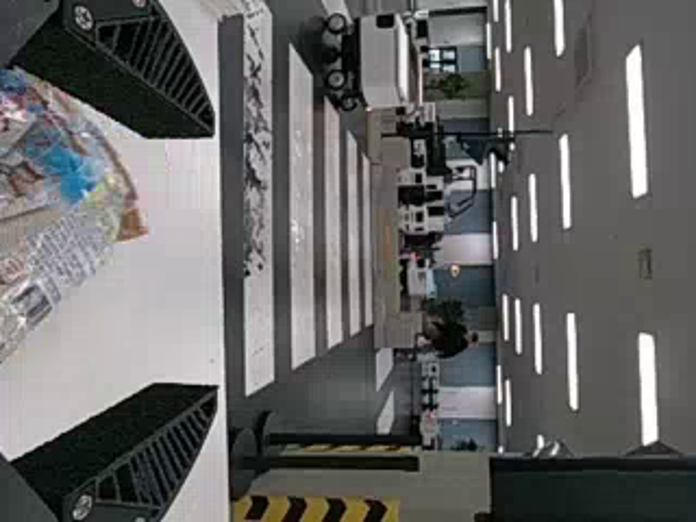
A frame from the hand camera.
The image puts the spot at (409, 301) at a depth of 9.73 m.
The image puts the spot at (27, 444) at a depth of 0.35 m.
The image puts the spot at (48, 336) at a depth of 0.38 m.
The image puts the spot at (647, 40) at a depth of 3.57 m.
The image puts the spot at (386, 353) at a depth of 7.67 m.
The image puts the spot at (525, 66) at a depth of 8.47 m.
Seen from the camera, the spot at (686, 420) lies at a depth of 3.08 m.
